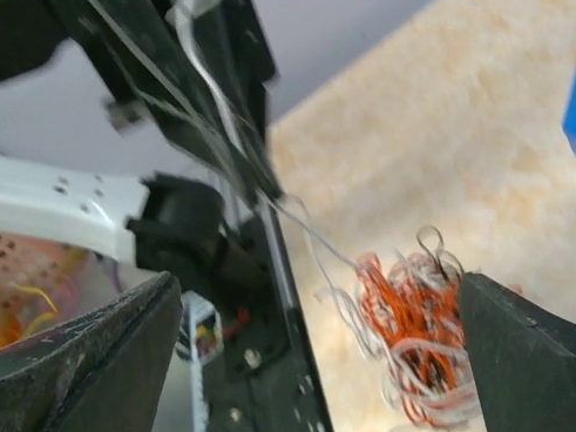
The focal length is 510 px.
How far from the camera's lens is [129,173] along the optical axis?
0.79m

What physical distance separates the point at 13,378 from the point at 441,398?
0.703 feet

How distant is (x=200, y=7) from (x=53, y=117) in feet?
2.03

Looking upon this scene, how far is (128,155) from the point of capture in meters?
0.77

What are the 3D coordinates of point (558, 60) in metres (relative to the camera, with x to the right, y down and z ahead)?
(0.255, -0.146, 0.452)

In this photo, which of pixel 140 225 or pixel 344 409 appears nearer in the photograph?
pixel 344 409

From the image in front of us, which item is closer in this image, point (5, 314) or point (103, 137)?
point (103, 137)

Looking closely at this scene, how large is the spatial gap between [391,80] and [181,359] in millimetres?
399

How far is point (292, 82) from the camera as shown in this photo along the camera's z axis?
2.429 ft

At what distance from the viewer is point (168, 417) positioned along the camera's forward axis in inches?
20.14

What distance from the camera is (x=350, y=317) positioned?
0.44 metres

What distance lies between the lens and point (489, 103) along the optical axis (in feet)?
1.56

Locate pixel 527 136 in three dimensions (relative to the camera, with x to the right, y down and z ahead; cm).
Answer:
(21.0, -7.0, 42.6)

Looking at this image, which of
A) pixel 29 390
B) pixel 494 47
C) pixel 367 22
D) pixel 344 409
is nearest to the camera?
pixel 29 390

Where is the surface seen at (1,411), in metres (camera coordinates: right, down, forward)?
(-0.038, 0.026, 0.071)

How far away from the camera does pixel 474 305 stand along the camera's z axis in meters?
0.13

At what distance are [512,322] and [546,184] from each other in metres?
0.33

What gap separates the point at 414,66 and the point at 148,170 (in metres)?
0.43

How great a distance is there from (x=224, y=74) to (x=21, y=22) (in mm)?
167

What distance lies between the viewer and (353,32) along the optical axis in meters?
0.71

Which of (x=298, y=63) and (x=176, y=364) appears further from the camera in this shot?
(x=298, y=63)

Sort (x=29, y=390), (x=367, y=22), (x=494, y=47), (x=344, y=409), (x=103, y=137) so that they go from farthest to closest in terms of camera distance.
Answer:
(x=103, y=137) → (x=367, y=22) → (x=494, y=47) → (x=344, y=409) → (x=29, y=390)

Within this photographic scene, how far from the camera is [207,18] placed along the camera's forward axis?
17.9 cm
